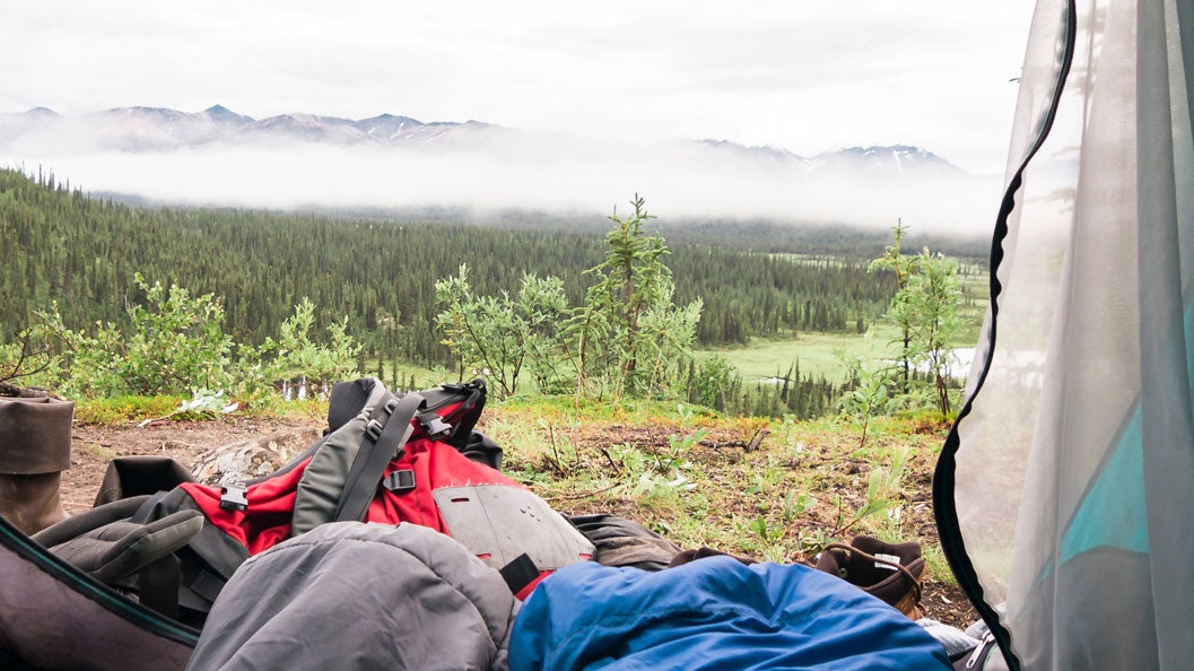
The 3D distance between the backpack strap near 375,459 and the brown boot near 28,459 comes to 1.7 feet.
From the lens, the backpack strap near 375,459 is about 4.8 feet away.
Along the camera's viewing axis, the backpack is 4.7 feet out.
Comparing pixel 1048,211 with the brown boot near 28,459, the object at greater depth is the brown boot near 28,459.
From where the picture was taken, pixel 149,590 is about 4.3 feet away.
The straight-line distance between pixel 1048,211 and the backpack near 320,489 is 2.9 feet.
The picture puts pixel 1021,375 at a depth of 3.3 feet.
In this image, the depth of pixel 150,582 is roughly 4.3 feet.
